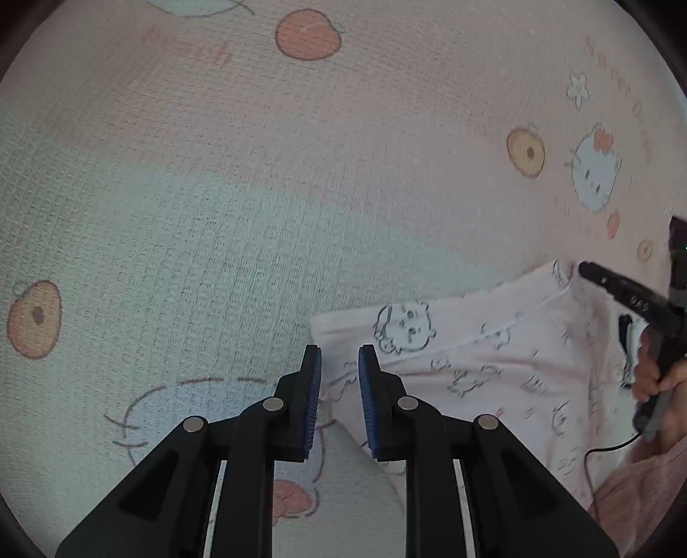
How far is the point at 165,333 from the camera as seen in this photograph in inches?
4.90

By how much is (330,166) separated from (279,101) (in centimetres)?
6.2

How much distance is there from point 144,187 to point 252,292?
0.108 meters

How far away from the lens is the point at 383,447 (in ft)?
0.212

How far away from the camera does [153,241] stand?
12.9cm

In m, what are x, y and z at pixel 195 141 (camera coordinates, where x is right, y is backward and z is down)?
(-0.099, -0.140, -0.097)

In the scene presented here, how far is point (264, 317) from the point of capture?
13.7 centimetres

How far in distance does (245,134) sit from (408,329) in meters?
0.162

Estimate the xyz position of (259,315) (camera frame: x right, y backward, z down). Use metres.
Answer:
(-0.044, -0.137, 0.016)

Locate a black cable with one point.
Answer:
[605, 449]

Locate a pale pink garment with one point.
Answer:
(485,369)

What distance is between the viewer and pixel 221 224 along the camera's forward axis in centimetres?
13.8

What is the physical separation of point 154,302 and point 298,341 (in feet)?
0.290

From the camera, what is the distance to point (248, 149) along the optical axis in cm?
14.6

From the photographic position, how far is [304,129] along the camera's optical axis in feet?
0.488

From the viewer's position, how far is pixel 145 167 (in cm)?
13.1
